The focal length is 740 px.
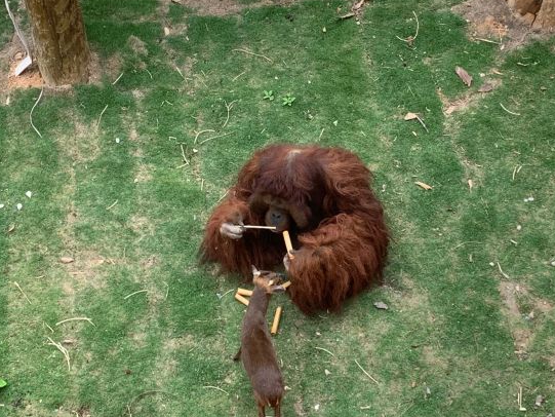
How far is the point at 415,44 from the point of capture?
5.31 m

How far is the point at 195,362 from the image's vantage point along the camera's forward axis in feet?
12.4

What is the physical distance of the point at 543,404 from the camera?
11.6 ft

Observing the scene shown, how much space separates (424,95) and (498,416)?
2.29 meters

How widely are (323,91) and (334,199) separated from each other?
1.25 m

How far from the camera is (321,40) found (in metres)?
5.40

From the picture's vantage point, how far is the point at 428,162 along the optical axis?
15.1ft

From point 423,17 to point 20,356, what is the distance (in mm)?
3627

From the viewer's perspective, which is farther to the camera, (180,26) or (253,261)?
(180,26)

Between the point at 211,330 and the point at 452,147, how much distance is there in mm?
1939

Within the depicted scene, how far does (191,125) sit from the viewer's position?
193 inches

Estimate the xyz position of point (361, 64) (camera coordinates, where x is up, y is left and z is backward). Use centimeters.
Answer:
(101, -59, -522)

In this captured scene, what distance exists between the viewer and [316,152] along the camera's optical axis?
4.02 metres

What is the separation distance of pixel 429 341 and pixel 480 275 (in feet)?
1.71

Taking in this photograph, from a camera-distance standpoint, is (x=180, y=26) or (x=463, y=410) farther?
(x=180, y=26)

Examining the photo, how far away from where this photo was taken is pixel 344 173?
4059mm

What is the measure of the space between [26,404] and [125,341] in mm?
559

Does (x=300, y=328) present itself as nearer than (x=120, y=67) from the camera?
Yes

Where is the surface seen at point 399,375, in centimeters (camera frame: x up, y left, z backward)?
(-84, -61, -369)

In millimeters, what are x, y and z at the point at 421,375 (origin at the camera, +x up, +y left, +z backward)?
(-835, -720, -3685)

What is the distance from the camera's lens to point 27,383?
147 inches
